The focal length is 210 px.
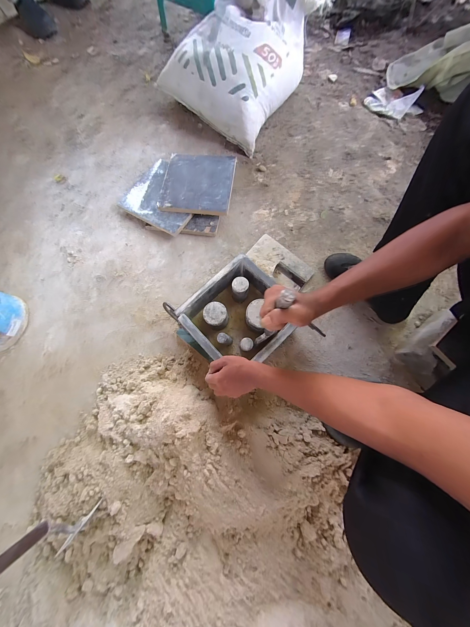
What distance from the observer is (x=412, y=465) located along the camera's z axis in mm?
200

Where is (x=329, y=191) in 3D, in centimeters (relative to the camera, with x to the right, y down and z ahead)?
(33.1, -42.8, 74.4)

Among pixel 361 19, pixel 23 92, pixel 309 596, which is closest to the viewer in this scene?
pixel 309 596

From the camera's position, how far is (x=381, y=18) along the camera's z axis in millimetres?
1018

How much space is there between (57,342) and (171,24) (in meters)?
1.567

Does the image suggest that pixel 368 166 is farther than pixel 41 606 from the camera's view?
Yes

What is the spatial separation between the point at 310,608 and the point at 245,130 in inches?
50.40

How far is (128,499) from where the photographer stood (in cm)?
47.3

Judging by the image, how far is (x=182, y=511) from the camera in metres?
0.470

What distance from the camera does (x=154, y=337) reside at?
2.089 feet

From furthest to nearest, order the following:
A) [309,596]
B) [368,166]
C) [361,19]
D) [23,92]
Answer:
1. [361,19]
2. [23,92]
3. [368,166]
4. [309,596]

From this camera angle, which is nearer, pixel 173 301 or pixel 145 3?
pixel 173 301

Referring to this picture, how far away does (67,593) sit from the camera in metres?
0.452

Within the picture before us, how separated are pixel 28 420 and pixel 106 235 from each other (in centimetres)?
58.2

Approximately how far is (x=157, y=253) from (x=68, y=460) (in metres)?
0.615

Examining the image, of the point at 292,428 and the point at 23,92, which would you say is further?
the point at 23,92

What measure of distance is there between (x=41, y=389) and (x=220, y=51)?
1.136m

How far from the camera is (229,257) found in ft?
2.267

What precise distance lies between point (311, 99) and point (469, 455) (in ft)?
4.041

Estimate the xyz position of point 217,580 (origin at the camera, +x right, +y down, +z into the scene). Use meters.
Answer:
(-0.037, 0.552, 0.437)

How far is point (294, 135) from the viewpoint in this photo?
820 millimetres

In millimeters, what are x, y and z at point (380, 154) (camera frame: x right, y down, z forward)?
(541, -592, 787)

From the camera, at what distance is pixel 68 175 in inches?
31.10
